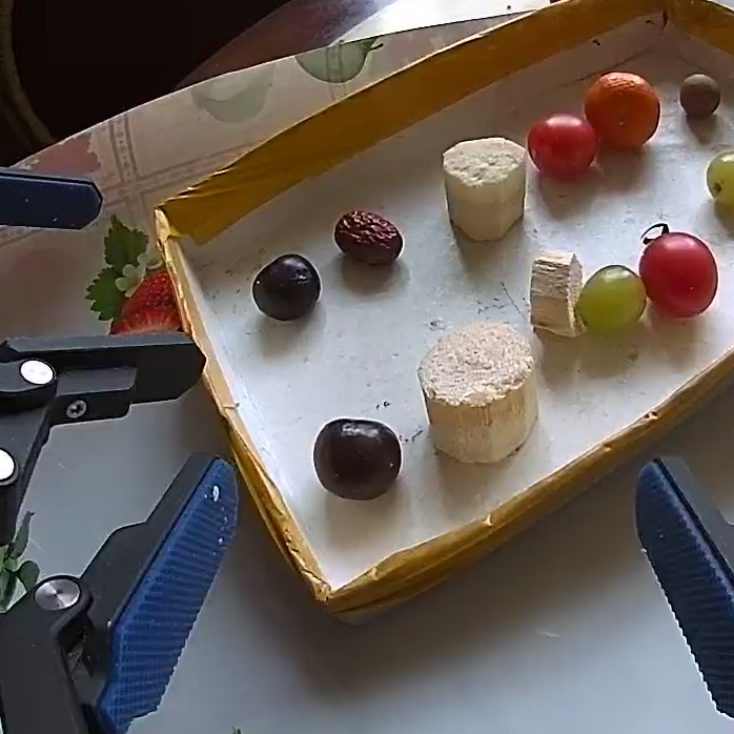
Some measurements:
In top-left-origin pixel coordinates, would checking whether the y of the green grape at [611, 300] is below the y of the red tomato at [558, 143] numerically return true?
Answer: No
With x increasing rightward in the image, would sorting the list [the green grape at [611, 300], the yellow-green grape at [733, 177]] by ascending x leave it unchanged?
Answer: Yes
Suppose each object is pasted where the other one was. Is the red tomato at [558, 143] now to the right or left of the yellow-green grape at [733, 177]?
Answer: Right
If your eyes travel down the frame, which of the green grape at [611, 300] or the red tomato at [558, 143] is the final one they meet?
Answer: The green grape
